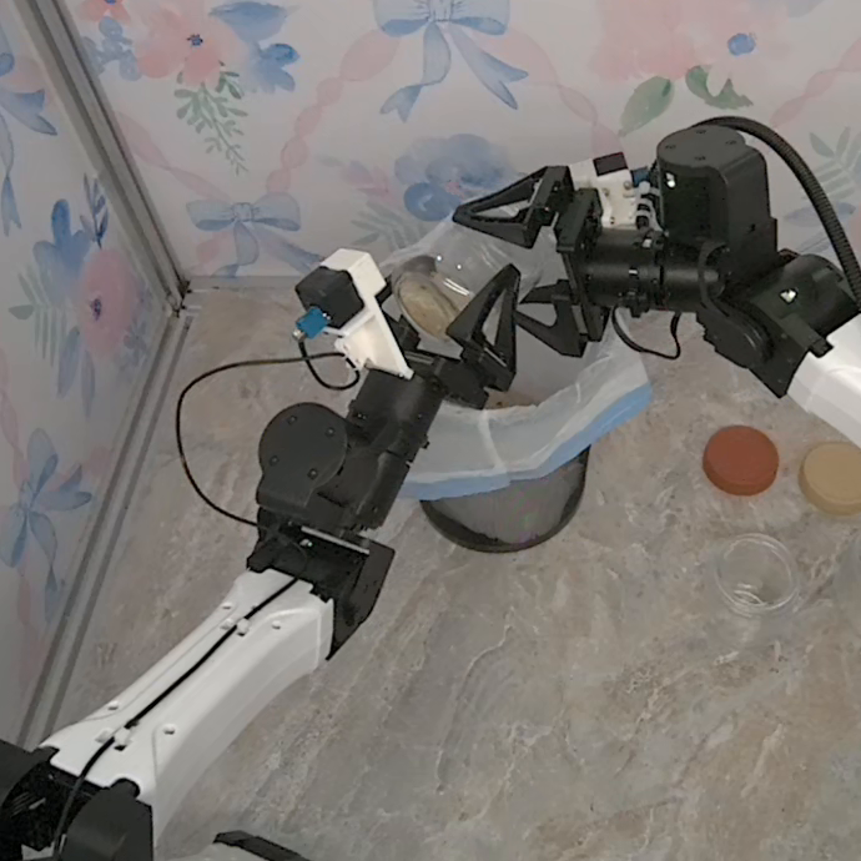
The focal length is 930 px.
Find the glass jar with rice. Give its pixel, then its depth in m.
(749, 572), 0.959 m
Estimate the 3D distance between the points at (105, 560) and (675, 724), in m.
0.625
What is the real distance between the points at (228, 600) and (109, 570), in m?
0.520
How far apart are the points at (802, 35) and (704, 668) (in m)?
0.669
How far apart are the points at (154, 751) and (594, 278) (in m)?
0.393
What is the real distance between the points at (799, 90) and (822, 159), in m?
0.101
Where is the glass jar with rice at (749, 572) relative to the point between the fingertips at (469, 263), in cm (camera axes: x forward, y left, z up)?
26.1, -26.1, -28.4
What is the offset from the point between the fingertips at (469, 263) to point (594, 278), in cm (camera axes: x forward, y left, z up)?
-4.0, -9.2, -1.6
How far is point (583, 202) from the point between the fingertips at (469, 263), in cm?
10.2
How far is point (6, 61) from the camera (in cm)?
92.1
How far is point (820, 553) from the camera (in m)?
0.988
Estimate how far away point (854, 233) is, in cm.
121.0
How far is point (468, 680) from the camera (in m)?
0.901
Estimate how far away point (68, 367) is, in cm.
103.6
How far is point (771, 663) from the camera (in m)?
0.912
